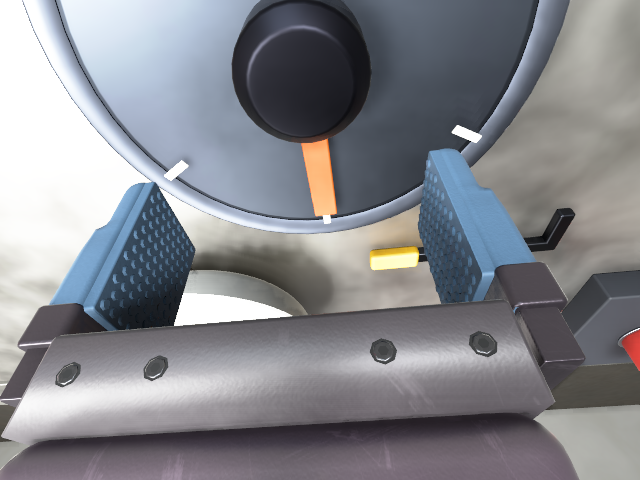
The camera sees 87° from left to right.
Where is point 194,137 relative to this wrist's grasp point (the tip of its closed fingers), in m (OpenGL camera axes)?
(-0.047, 0.033, -0.020)

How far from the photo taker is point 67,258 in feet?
0.81

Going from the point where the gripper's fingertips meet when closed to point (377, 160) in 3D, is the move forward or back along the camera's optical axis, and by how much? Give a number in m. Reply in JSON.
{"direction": "forward", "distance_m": 0.031}

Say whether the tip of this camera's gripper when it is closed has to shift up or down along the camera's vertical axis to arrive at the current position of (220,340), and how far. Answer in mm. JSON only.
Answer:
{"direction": "down", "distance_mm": 33}

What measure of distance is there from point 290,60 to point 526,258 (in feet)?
0.29

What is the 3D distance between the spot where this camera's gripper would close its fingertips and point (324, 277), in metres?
0.15

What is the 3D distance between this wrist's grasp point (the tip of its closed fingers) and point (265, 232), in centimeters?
10.7

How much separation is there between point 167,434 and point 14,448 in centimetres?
489.7

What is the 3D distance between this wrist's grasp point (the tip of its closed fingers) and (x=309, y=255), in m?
0.12

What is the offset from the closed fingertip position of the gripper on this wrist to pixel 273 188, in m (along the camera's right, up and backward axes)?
(-0.015, 0.013, -0.042)

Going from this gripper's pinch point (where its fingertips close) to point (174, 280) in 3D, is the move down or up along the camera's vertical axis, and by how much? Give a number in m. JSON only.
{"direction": "down", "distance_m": 0.028}

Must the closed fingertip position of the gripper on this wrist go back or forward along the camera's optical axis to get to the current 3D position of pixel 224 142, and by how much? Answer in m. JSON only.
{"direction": "forward", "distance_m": 0.022}

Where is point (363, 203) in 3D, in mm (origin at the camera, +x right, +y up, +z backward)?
(23, 20, -182)

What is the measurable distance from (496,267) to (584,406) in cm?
399.4

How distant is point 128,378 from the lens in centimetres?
6.4

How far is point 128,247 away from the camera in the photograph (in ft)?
0.33

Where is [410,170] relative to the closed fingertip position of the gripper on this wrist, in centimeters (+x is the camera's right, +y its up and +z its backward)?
(5.3, 2.1, -3.6)

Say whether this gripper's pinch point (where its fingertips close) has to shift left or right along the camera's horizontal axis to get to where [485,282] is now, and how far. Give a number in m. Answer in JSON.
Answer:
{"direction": "right", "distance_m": 0.048}

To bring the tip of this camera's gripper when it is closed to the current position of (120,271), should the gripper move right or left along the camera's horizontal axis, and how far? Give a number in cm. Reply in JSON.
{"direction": "left", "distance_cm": 4.8}

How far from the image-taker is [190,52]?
12.5 cm
